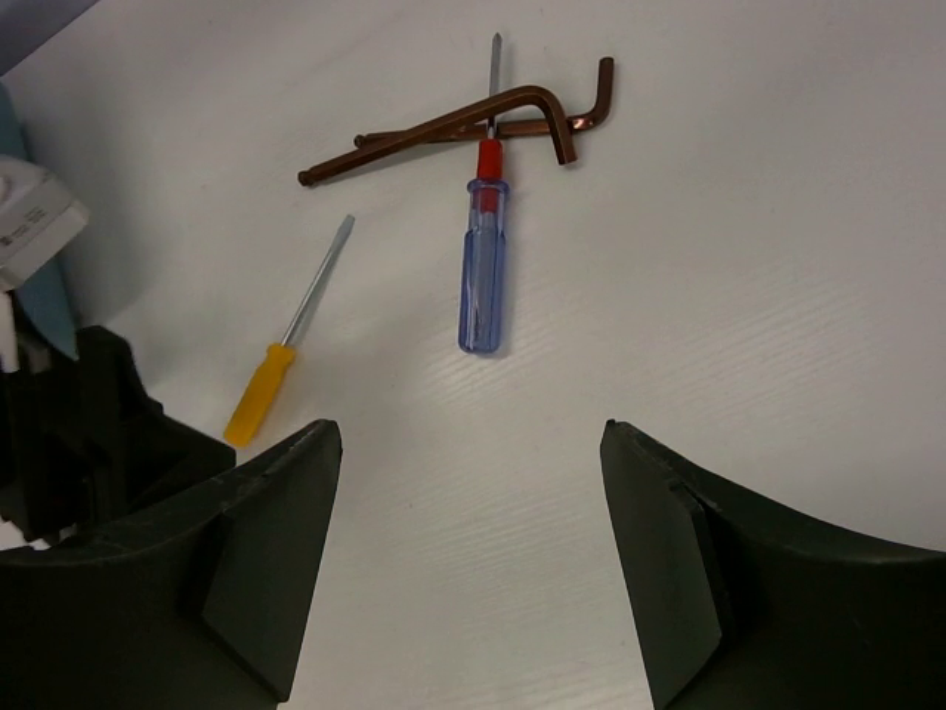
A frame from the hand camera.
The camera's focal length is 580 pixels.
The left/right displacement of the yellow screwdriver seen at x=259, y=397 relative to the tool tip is 0.129 metres left.
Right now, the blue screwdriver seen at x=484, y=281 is 0.174 metres from the gripper tips.
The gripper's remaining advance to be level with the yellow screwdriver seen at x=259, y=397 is 0.131 metres.
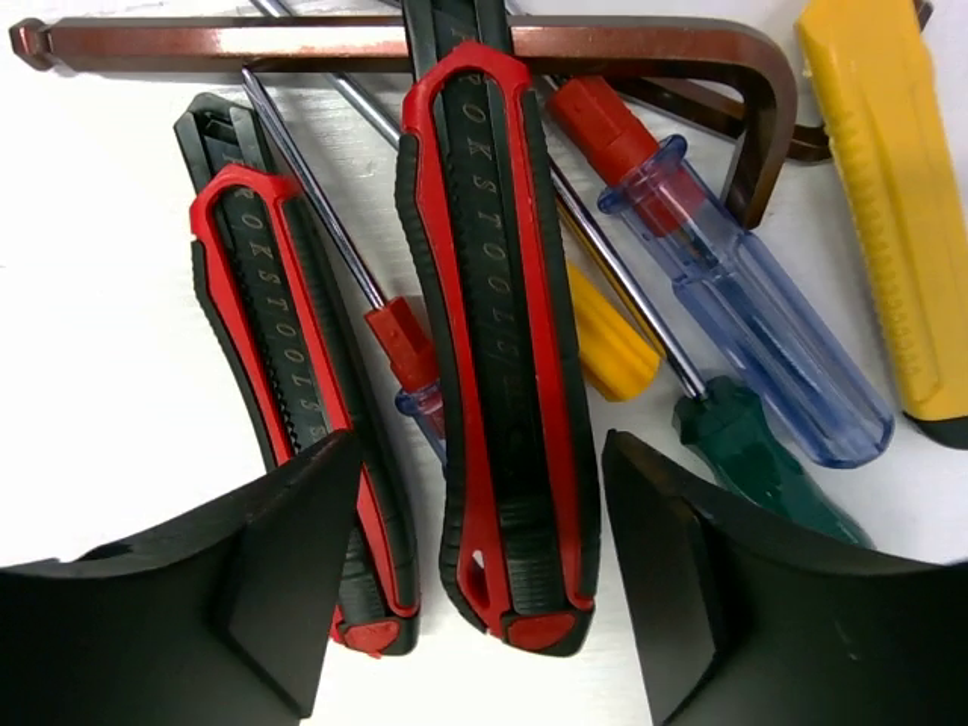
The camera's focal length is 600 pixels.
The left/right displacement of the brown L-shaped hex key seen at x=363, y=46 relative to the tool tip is 0.025 metres left.
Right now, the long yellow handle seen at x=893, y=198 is 0.111 metres from the gripper tips.
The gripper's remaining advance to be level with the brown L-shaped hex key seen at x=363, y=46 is 0.050 metres.
